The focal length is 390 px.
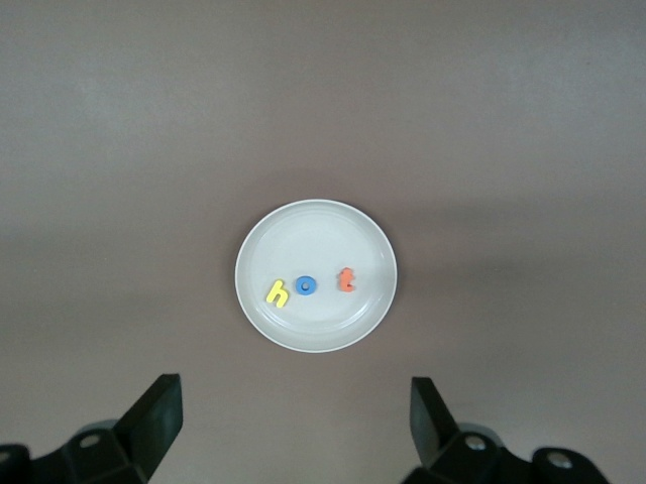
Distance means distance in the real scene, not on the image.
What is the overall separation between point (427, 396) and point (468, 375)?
46.8cm

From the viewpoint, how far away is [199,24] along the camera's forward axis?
1.394 ft

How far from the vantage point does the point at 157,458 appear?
12.8cm

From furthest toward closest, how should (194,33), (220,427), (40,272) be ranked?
(220,427), (40,272), (194,33)

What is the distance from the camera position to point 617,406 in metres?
0.57

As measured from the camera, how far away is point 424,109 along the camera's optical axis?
455 mm

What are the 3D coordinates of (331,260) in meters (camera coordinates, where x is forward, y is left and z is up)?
(0.494, -0.008, -0.022)

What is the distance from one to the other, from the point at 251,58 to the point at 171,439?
15.98 inches

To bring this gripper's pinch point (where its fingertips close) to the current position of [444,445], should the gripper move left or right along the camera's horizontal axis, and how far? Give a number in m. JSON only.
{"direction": "right", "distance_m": 0.045}

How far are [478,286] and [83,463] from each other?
492 millimetres

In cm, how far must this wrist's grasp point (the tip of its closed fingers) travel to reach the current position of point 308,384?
40.0

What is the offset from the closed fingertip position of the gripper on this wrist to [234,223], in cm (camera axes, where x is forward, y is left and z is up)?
(31.7, 10.1, 8.5)

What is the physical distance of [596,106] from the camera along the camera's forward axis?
462 millimetres

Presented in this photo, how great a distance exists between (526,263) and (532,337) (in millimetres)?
109

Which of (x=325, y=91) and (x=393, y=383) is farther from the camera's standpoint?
(x=393, y=383)

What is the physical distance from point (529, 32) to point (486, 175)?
6.50 inches

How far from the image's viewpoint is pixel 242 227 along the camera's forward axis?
18.99 inches

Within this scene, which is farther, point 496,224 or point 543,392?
point 543,392

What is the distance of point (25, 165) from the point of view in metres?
0.45

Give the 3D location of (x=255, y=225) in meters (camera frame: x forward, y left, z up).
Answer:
(0.482, 0.086, 0.023)

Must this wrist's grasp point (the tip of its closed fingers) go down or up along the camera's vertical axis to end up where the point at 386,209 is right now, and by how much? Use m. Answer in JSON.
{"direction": "up", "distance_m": 0.102}

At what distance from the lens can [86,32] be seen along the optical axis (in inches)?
16.64

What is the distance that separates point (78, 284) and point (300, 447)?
1.235 ft

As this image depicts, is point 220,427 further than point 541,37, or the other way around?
point 220,427

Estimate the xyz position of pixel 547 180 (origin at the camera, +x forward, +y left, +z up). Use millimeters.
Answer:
(482, -276, 78)

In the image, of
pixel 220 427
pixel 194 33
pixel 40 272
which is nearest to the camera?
pixel 194 33

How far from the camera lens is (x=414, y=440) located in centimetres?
14.2
